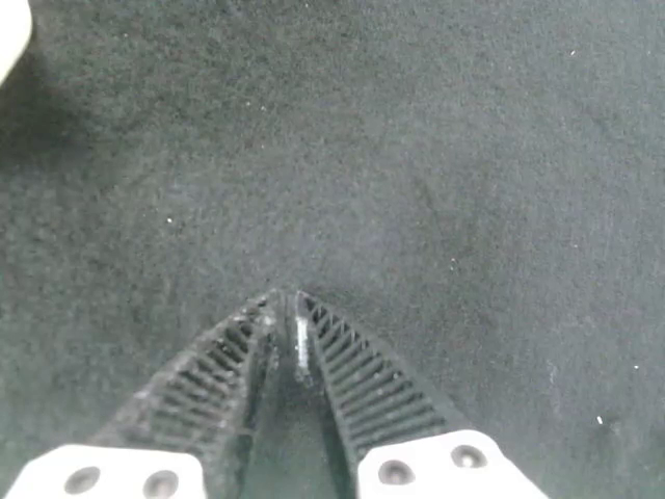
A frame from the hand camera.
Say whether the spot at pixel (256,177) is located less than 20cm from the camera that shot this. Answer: yes
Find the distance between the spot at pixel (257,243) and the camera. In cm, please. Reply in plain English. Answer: From the viewpoint of this photo, the spot at pixel (257,243) is 14.8cm away.
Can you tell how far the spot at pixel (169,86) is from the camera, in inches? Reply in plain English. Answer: The camera is separated from the spot at pixel (169,86) by 5.7in.
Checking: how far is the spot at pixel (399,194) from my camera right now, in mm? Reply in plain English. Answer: The spot at pixel (399,194) is at a depth of 167mm.
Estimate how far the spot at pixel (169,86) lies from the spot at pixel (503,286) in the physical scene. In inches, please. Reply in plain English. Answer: As the crow flies, the spot at pixel (503,286) to the spot at pixel (169,86) is 5.3in.
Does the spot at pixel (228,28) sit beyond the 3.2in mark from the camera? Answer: yes
